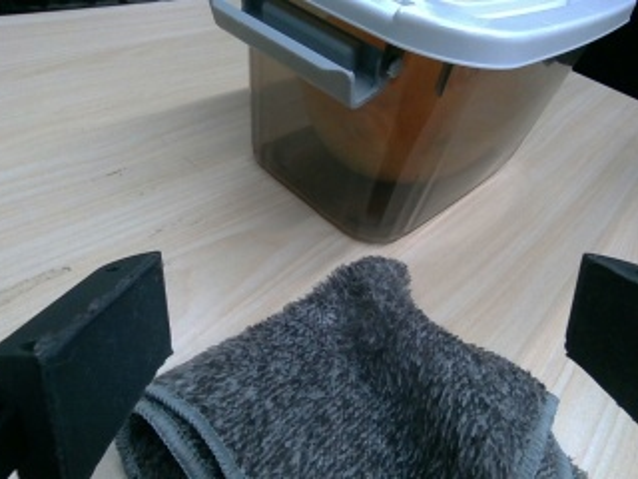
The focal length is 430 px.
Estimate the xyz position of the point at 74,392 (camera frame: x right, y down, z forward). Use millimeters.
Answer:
(-36, 22, 63)

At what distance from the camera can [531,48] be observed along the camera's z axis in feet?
0.594

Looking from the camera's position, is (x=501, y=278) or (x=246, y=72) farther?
(x=246, y=72)

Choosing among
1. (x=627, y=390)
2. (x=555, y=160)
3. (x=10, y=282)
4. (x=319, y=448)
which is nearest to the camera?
(x=627, y=390)

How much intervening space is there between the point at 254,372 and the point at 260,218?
118mm

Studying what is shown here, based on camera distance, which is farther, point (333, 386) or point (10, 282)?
point (10, 282)

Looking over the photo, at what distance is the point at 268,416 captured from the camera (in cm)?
15.1

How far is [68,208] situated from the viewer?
0.242 m

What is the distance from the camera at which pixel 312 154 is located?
255 millimetres

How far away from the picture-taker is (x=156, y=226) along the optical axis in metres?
0.244

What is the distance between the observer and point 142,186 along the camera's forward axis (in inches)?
10.45

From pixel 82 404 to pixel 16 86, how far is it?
0.342 meters

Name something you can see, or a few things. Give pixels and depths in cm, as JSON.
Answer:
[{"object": "grey side latch", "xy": [306, 44], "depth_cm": 19.3}, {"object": "folded grey towel", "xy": [355, 390], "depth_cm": 16.3}]

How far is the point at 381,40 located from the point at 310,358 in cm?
13.3

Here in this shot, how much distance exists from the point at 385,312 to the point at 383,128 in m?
0.091

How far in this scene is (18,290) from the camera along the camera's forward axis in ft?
0.661

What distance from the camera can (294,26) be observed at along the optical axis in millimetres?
194

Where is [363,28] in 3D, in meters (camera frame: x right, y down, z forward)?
(0.018, -0.085, 0.174)
